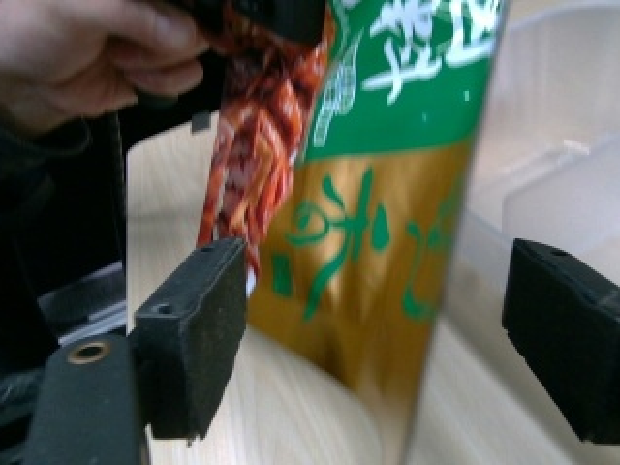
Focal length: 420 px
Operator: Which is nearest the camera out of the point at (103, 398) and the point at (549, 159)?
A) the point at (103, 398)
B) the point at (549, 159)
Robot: A
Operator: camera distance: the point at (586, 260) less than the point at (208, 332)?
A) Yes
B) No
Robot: B
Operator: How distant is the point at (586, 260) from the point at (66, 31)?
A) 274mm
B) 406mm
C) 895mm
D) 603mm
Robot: A
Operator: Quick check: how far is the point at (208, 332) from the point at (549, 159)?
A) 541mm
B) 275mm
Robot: B
